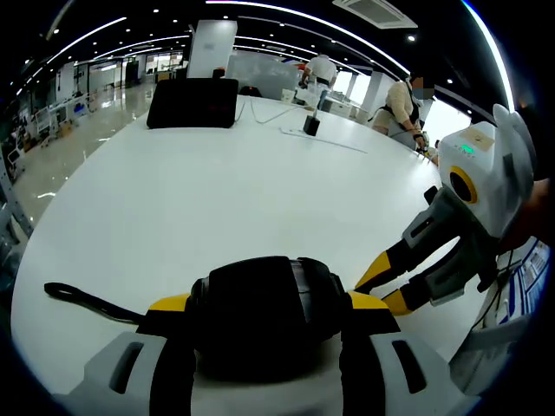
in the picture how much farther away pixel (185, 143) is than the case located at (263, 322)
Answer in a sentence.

That's about 259 millimeters.

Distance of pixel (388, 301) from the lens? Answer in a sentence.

Pixel (388, 301) sits about 122 millimeters away.

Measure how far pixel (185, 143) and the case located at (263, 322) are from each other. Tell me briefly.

~364 millimeters

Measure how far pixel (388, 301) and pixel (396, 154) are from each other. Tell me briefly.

899 millimeters or so.

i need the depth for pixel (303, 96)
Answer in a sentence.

Its depth is about 840 millimeters.

